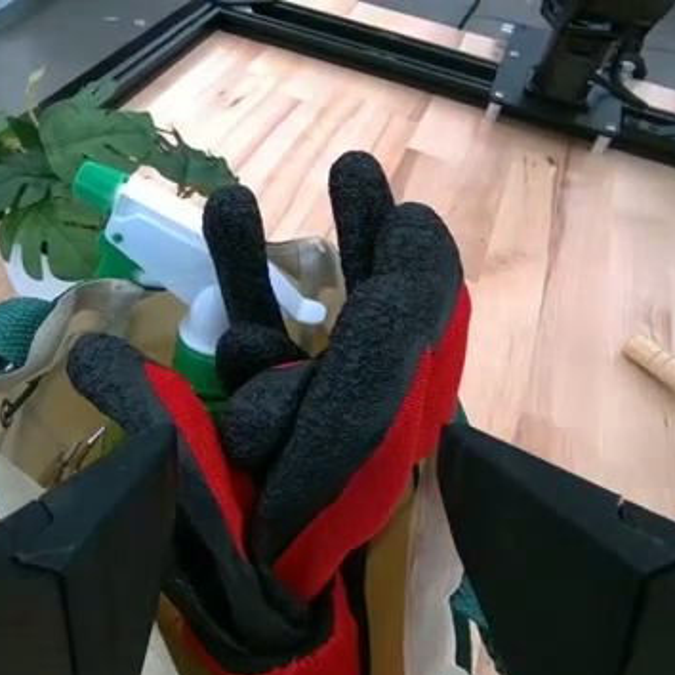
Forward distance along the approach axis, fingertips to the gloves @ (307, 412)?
approximately 1.8 in
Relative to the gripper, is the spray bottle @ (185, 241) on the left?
yes
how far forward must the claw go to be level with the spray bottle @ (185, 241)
approximately 4.2 in
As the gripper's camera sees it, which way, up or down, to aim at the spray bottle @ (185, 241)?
up
